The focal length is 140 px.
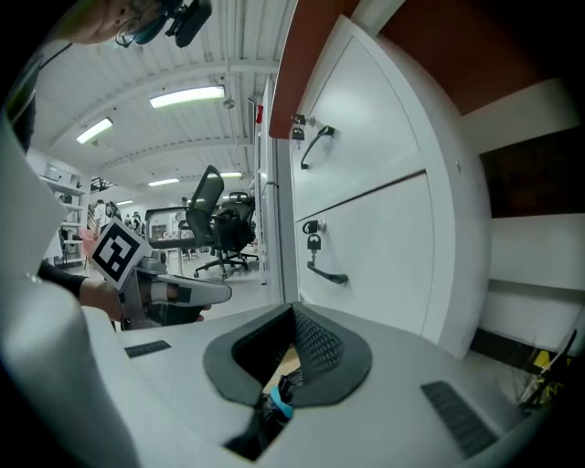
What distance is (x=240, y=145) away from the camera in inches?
117.37

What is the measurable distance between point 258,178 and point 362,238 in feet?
4.012

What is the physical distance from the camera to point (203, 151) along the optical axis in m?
2.926

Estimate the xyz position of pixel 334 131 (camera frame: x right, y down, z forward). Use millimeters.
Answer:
(52, -131, 144)

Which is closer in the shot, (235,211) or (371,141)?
(371,141)

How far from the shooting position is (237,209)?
5.583 feet

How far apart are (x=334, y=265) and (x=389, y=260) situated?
9.1cm

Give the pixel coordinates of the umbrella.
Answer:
(277, 402)

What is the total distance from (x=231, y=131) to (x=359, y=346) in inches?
152.80

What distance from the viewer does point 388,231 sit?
0.093 m

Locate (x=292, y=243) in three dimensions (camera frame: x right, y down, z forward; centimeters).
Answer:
(0.4, 4.0, 67.3)

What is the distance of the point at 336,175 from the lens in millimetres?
154

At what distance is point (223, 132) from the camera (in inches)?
102.20

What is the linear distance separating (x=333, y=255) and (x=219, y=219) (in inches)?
60.48

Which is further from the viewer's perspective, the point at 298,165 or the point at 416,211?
the point at 298,165

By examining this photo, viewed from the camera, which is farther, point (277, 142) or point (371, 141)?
point (277, 142)

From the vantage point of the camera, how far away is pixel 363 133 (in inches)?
3.98

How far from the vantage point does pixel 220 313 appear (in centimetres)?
72.5
